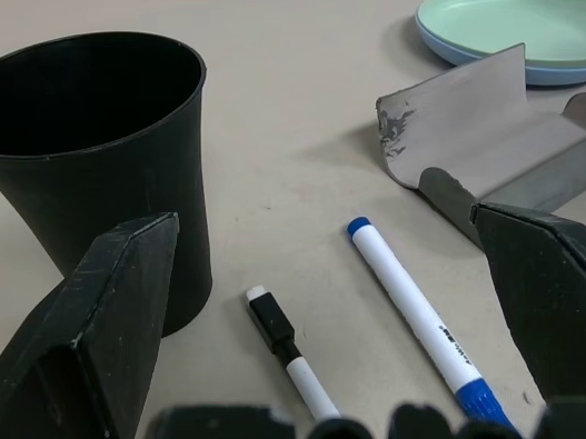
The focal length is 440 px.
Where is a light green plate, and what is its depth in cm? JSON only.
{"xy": [568, 28], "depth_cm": 42.5}
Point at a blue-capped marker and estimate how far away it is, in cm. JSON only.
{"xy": [477, 400], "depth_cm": 17.0}
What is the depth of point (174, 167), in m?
0.146
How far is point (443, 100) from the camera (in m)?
0.305
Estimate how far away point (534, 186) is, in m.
0.247
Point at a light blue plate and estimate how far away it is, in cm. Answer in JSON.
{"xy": [537, 75], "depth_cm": 34.0}
